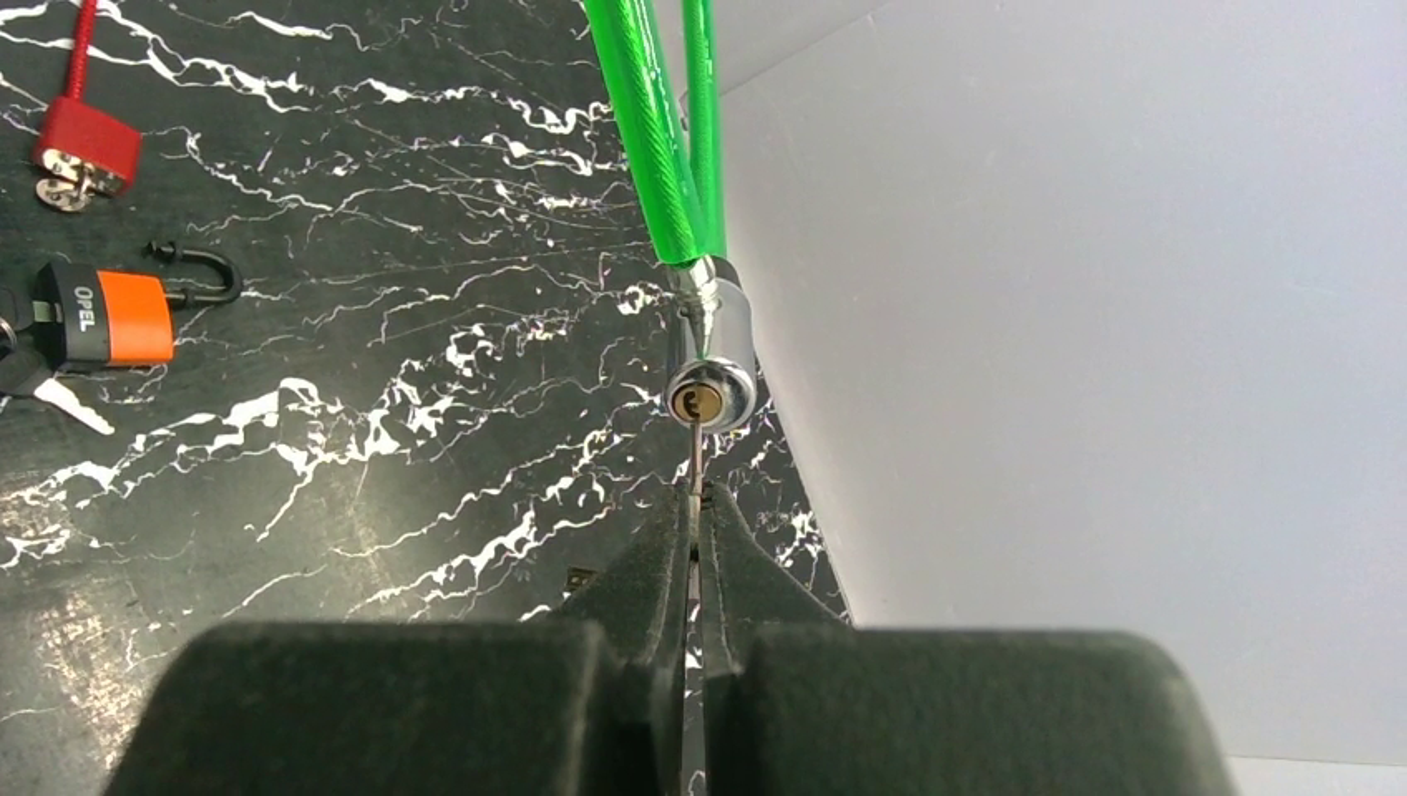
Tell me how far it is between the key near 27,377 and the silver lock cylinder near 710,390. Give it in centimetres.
Roughly 32.4 centimetres in a straight line.
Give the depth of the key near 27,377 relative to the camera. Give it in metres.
0.305 metres or so.
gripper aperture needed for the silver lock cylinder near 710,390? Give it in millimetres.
19 millimetres
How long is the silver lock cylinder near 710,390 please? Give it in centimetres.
It's about 4.1 centimetres long.
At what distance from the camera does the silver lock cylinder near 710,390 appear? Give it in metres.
Roughly 0.162 metres from the viewpoint.
